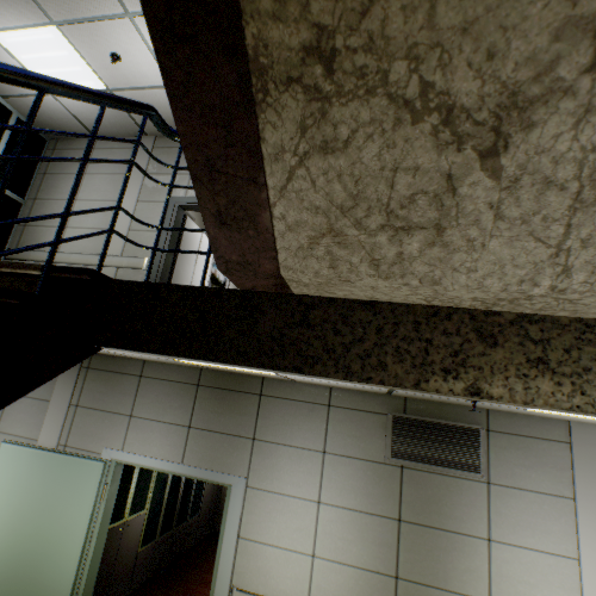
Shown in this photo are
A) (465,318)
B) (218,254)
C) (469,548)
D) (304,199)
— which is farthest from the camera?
(469,548)

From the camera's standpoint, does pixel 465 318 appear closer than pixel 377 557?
Yes

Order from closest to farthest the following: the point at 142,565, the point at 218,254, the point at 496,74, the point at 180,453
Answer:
the point at 496,74 < the point at 218,254 < the point at 180,453 < the point at 142,565

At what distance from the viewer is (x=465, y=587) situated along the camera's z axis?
3.79 m

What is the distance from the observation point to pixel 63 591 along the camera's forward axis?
430cm

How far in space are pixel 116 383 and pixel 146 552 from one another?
2974 millimetres

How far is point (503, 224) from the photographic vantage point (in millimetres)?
993

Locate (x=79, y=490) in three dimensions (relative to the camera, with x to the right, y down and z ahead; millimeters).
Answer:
(-2590, 2255, 4552)

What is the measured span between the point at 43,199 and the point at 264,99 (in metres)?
6.72

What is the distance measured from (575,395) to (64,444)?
5.49m

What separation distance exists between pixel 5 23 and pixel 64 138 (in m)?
2.32

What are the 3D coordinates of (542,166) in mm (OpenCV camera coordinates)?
(556, -303, 875)

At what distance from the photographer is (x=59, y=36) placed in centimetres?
426

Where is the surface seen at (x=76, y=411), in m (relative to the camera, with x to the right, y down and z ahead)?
(-2.89, 1.47, 4.95)

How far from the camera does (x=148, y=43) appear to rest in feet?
13.9

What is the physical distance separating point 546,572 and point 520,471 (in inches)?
32.4

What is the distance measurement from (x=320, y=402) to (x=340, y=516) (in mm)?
1134

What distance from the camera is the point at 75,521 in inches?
176

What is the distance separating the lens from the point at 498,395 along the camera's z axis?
4.21 feet

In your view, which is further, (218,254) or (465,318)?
(465,318)

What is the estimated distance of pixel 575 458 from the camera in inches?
152

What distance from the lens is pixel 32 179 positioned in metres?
6.17

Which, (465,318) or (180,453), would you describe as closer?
(465,318)
